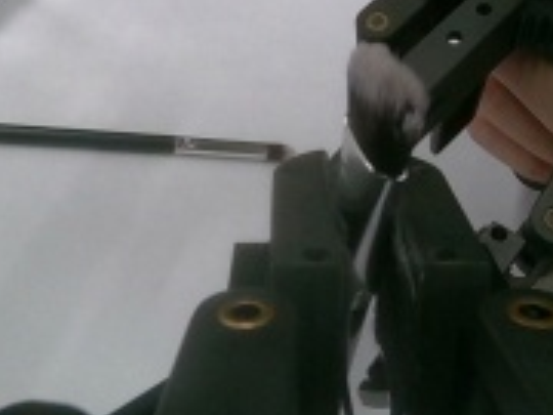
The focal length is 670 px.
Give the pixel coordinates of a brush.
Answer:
(385, 109)

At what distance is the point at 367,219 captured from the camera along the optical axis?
0.288 feet

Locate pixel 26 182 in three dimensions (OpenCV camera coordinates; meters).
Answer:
(-0.097, -0.010, 0.260)

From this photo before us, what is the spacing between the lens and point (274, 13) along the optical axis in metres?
0.353

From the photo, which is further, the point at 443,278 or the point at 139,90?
the point at 139,90

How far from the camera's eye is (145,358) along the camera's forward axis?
0.766 feet

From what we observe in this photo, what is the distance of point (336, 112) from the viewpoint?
0.323 metres

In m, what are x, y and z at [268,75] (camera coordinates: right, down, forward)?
(-0.004, -0.065, 0.327)

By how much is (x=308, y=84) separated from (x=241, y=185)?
0.076 m

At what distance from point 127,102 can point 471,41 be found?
182 millimetres

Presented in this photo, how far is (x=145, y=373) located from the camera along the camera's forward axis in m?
0.230

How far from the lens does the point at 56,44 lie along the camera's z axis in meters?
0.304

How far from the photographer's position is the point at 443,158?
324mm

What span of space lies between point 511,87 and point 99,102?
177 mm

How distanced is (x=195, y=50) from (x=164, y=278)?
0.125m

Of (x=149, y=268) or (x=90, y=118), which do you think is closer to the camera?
(x=149, y=268)

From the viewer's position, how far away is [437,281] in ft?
0.232

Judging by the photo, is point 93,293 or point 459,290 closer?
point 459,290
